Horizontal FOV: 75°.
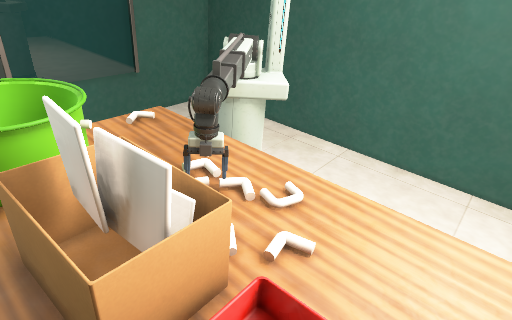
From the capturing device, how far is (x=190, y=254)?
0.55m

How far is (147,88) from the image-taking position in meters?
3.31

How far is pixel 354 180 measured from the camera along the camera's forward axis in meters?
2.53

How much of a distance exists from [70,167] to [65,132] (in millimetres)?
99

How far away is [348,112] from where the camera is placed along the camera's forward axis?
2.88 meters

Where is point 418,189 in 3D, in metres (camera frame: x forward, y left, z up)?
(2.482, -1.210, -0.220)

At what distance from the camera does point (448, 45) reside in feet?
7.39

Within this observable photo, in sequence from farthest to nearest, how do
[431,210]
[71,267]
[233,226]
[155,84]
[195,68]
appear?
[195,68] > [155,84] > [431,210] > [233,226] > [71,267]

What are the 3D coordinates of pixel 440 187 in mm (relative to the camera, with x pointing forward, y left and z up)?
(2532, -1402, -209)

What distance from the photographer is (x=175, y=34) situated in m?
3.34

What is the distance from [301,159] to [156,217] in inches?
90.11

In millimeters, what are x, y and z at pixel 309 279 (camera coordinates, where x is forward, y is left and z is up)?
(730, -117, -262)

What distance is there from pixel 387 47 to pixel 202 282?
95.81 inches

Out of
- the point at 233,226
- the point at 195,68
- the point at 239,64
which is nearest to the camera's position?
the point at 233,226

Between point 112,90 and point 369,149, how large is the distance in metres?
2.35

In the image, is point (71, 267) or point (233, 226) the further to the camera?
point (233, 226)

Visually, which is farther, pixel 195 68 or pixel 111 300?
pixel 195 68

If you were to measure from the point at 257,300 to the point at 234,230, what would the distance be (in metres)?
0.24

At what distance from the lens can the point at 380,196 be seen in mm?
2359

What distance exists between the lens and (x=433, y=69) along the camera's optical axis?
2.36 metres

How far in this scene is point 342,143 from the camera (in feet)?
9.92

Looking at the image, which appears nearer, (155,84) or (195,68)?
(155,84)

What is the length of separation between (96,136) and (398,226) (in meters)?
0.78
